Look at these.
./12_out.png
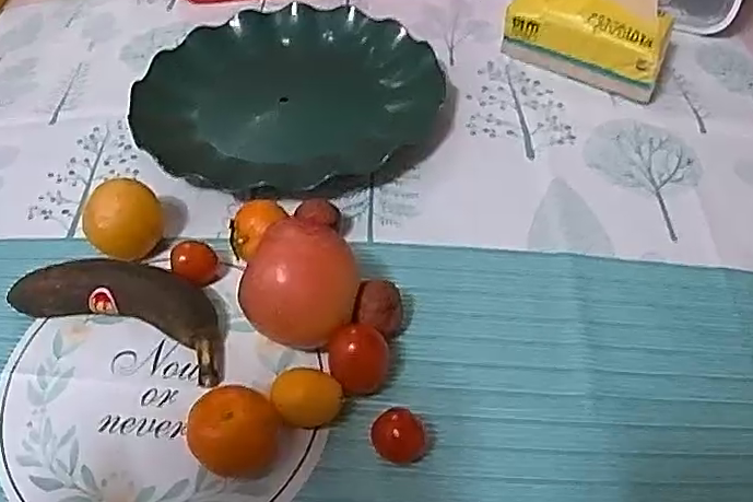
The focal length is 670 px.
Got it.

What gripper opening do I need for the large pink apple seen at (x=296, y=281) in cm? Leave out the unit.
6.1
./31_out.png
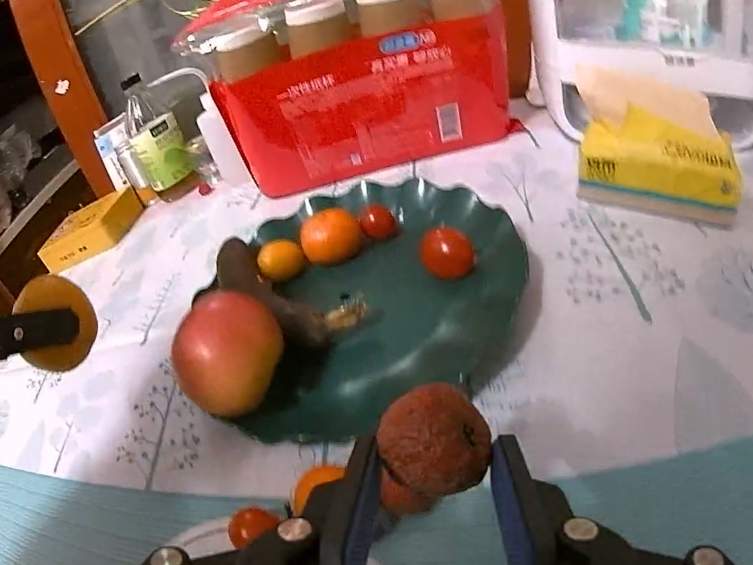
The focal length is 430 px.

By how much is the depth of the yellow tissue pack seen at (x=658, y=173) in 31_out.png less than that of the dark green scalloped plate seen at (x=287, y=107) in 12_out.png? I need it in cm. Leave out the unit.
20.8
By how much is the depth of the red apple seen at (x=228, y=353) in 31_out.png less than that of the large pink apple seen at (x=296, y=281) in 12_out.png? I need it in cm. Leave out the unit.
14.0
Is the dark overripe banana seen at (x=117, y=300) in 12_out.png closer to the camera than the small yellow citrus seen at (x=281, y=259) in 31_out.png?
No.
